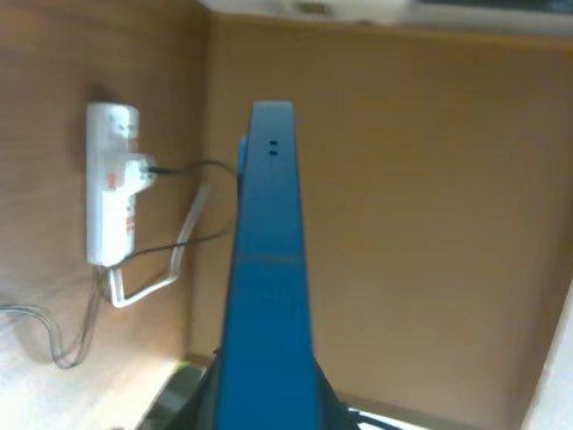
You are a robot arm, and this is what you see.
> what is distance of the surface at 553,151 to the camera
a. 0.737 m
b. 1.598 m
a.
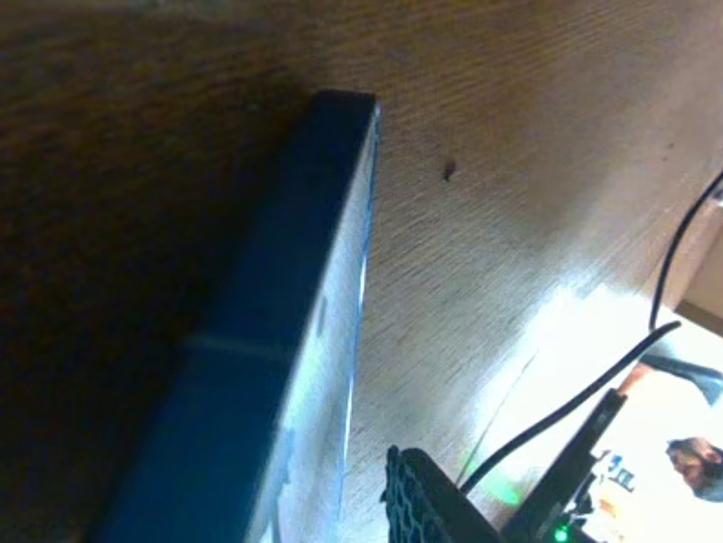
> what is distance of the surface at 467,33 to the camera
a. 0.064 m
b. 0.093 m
b.
